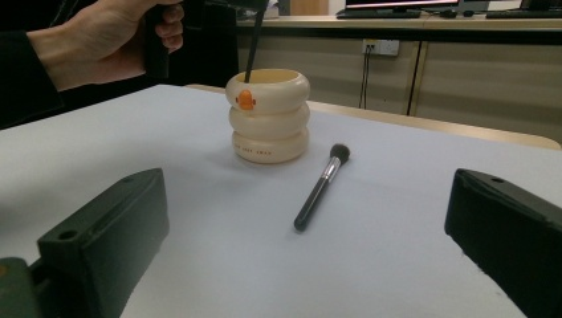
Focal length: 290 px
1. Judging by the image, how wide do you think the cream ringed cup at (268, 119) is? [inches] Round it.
Around 4 in
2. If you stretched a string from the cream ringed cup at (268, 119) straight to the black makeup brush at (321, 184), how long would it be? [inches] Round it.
Around 4 in
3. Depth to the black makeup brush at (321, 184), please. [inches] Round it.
Around 12 in
